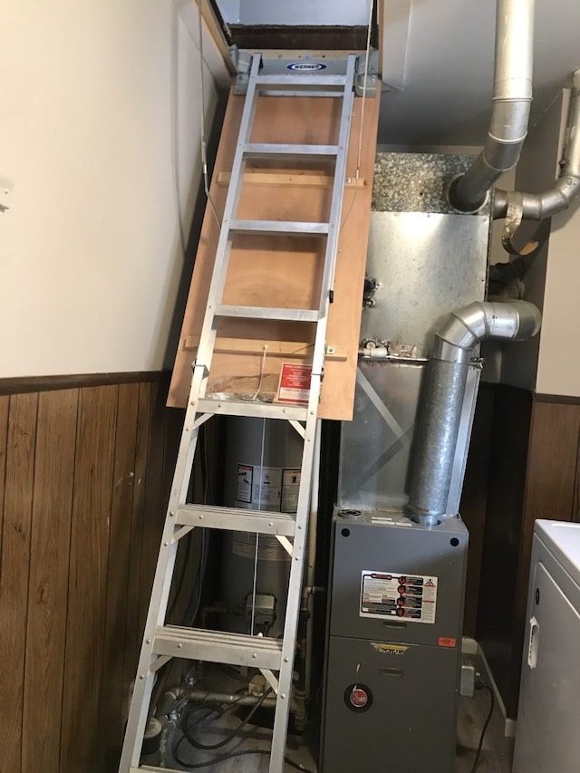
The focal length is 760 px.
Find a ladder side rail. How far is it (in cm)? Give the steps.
Location: (159, 586)
Edges: (127, 768), (200, 369)
Size in the image = √((200 − 127)² + (768 − 369)²) = 406 px
Real size ≈ 111.7 cm
Depth = focal length × real size ÷ size in the image = 760 × 111.7 ÷ 406 = 209.1 cm
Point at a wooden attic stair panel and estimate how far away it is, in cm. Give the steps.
Location: (282, 254)
Edges: (263, 390), (312, 96)
Size in the image = √((312 − 263)² + (390 − 96)²) = 298 px
Real size ≈ 99.5 cm
Depth = focal length × real size ÷ size in the image = 760 × 99.5 ÷ 298 = 253.8 cm
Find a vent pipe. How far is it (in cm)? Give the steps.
Location: (452, 397)
Edges: (410, 515), (492, 303)
Size in the image = √((492 − 410)² + (515 − 303)²) = 227 px
Real size ≈ 76.7 cm
Depth = focal length × real size ÷ size in the image = 760 × 76.7 ÷ 227 = 256.8 cm
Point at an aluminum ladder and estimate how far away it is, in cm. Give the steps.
Location: (211, 407)
Edges: (146, 766), (304, 75)
Size in the image = √((304 − 146)² + (766 − 75)²) = 709 px
Real size ≈ 200.1 cm
Depth = focal length × real size ÷ size in the image = 760 × 200.1 ÷ 709 = 214.5 cm
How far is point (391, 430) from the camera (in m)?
2.693
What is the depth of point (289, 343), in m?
2.483
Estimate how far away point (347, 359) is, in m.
2.410
